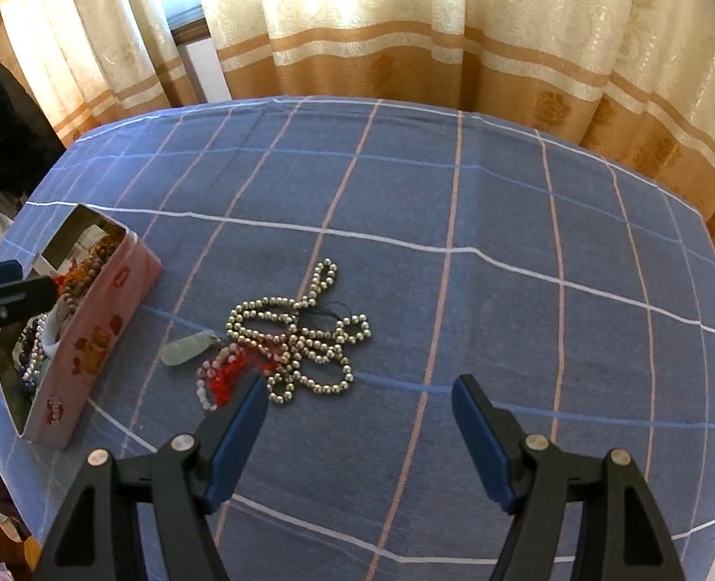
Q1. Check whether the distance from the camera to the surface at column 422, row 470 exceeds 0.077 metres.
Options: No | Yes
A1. Yes

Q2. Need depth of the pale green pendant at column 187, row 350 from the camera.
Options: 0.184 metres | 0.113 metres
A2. 0.184 metres

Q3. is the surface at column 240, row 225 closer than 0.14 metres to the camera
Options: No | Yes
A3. No

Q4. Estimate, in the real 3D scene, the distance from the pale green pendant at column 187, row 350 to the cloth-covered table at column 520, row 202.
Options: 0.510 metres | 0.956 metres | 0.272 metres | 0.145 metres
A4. 0.272 metres

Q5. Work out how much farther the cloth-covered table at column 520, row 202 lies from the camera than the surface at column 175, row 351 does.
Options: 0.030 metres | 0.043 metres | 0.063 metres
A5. 0.043 metres

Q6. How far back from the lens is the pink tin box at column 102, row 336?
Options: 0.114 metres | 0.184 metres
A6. 0.184 metres

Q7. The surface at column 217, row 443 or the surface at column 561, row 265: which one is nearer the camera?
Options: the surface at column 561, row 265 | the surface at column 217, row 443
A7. the surface at column 217, row 443

